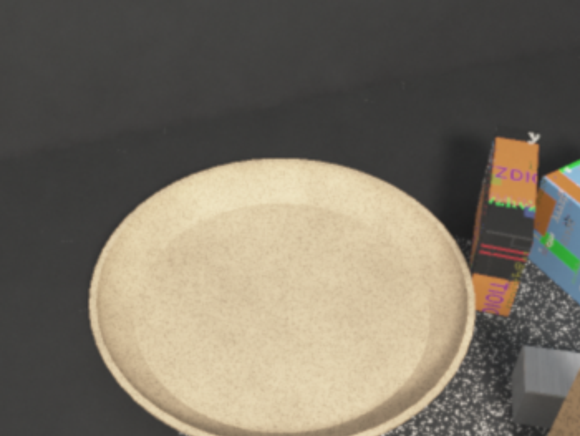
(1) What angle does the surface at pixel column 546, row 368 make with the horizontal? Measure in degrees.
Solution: 0
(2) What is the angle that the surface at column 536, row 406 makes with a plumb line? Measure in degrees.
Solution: 0
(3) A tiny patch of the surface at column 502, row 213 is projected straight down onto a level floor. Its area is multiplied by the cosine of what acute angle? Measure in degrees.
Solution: 0
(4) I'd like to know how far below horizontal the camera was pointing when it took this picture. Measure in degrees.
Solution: 44
